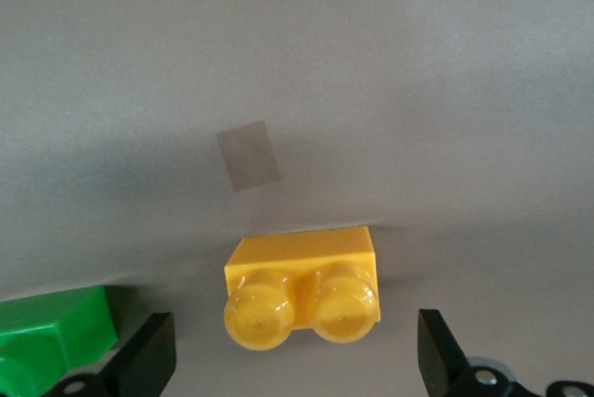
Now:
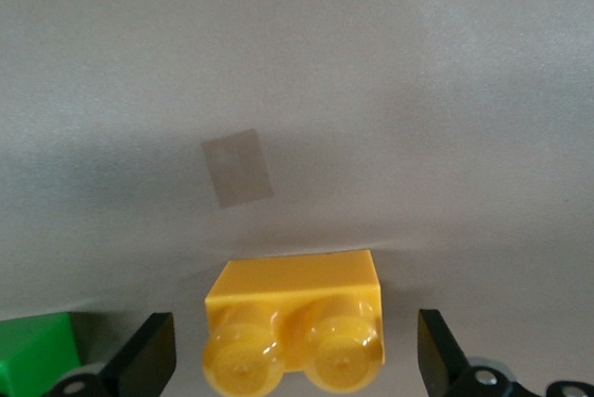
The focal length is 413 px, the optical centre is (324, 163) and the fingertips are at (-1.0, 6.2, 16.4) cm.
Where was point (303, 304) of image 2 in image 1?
[309, 270]
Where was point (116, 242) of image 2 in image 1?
[144, 223]
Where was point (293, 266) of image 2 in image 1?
[300, 240]
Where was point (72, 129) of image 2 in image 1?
[103, 124]
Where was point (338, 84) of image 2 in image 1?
[336, 79]
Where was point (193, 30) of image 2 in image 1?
[207, 34]
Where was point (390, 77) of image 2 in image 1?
[382, 72]
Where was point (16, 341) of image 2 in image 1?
[62, 308]
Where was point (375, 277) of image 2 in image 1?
[371, 246]
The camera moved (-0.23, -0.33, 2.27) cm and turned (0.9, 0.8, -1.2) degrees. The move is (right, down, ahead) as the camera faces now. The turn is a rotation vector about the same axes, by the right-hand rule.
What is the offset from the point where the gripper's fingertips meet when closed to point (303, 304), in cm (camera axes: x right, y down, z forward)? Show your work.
Match in image 1: (309, 270)
Lens distortion: small
Without the rotation = (309, 270) rotated by (-0.9, -0.8, 1.2) degrees = (301, 277)
Parallax in y = 277 - 304 = -27 px
Pixels from centre = 277 - 163 = 114 px
Depth = (focal length * move down - pixels from centre * move ahead) / parallax = (413 * (-0.33) - 114 * 2.27) / (-27) = (-136.29 - 258.78) / (-27) = -395.07 / (-27) = 14.6 cm
Right of the camera = (x - centre x) * depth / focal length = (303 - 324) * 14.6 / 413 = -0.7 cm
Down from the camera = (y - centre y) * depth / focal length = (304 - 163) * 14.6 / 413 = 5.0 cm
From the fingertips = (right, down, depth) - fingertips = (-0.7, 5.0, 14.6) - (-1.0, 6.2, 16.4) = (0.3, -1.2, -1.8) cm
Between the fingers? maybe
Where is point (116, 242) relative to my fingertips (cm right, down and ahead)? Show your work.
Match in image 1: (144, 223)
Lens distortion: small
Without the rotation = (144, 223) rotated by (-0.9, -0.8, 1.2) degrees = (135, 226)
Parallax in x = 135 - 116 = 19 px
Pixels from centre = 135 - 324 = -189 px
Depth = (focal length * move right - pixels from centre * move ahead) / parallax = (413 * (-0.23) - (-189) * 2.27) / 19 = (-94.99 - (-429.03)) / 19 = 334.04 / 19 = 17.6 cm
Right of the camera = (x - centre x) * depth / focal length = (116 - 324) * 17.6 / 413 = -8.9 cm
Down from the camera = (y - centre y) * depth / focal length = (242 - 163) * 17.6 / 413 = 3.4 cm
From the fingertips = (right, down, depth) - fingertips = (-8.9, 3.4, 17.6) - (-1.0, 6.2, 16.4) = (-7.9, -2.8, 1.2) cm
Between the fingers? no
